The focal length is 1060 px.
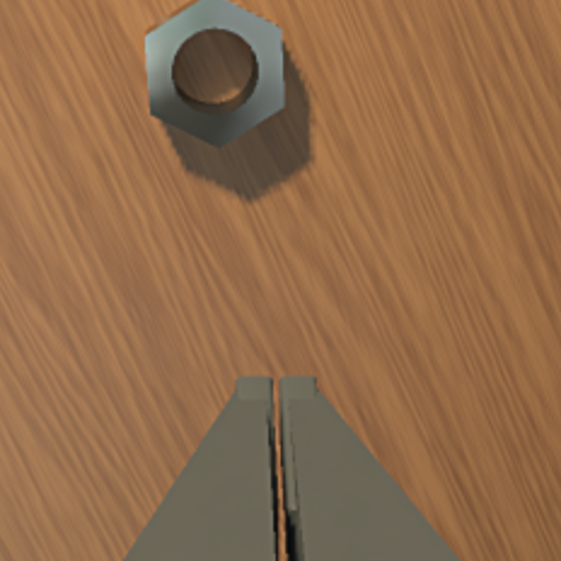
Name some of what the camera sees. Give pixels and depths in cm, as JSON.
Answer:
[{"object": "nut", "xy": [233, 110], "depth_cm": 29.9}]

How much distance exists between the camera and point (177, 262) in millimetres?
333

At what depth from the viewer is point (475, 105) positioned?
0.326 meters

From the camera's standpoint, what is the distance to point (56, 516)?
357 mm

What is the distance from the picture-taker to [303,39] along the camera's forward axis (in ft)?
1.029

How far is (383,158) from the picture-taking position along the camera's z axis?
1.078 feet

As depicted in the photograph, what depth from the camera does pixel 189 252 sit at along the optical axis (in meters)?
0.332

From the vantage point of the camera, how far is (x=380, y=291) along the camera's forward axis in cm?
34.3

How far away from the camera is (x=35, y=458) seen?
349 mm
